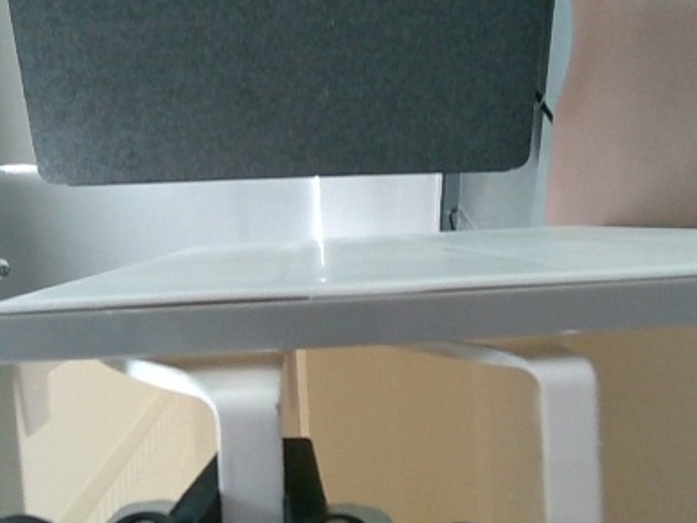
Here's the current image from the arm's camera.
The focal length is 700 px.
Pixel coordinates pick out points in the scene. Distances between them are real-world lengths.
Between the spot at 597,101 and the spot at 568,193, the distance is 83 mm.
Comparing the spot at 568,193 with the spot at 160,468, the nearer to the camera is the spot at 160,468.
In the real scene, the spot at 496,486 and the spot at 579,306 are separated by 59 mm, point to point.
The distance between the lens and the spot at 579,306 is 156 mm.
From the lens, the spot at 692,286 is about 157 mm away.
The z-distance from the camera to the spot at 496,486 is 186 mm.
